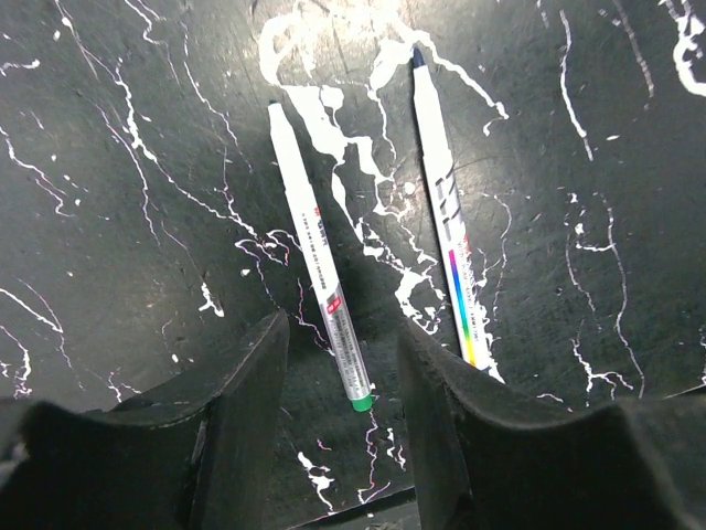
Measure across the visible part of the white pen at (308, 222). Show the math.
Actual size: about 12.8 cm
Endpoints: (273, 103), (363, 410)
Size in pixels = sqrt((363 - 273)^2 + (410 - 103)^2) = 320 px
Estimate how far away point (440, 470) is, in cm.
8.3
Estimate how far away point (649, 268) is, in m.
0.183
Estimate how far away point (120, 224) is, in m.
0.162
